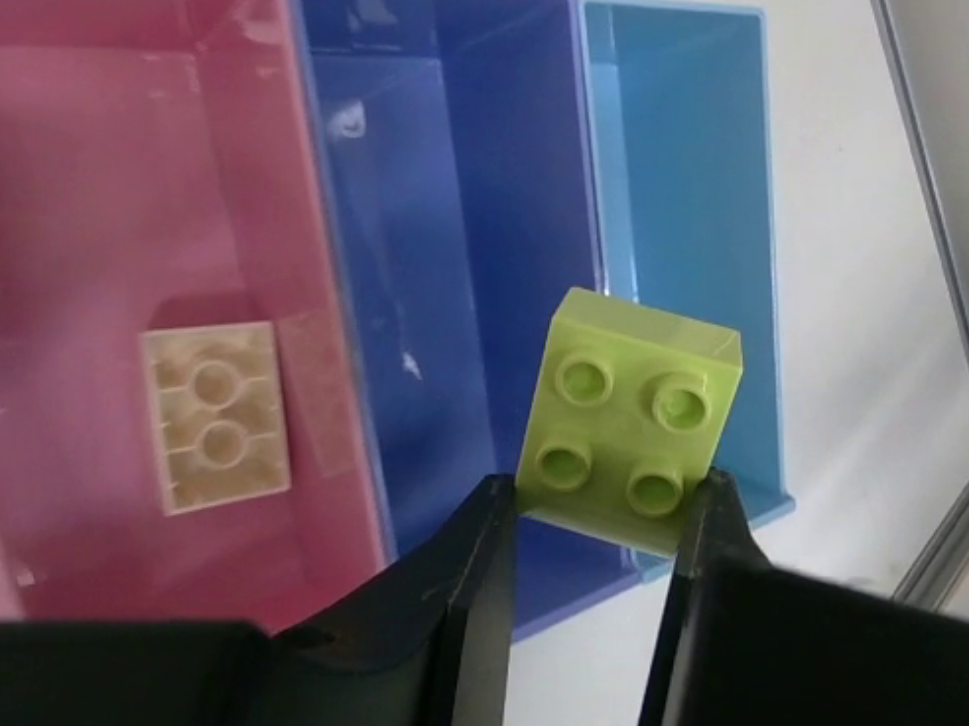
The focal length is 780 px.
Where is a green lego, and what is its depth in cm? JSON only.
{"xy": [639, 382], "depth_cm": 12.9}
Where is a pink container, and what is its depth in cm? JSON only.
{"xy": [134, 185], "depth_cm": 20.3}
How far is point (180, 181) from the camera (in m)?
0.209
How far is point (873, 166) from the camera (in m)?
0.403
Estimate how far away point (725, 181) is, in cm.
26.5
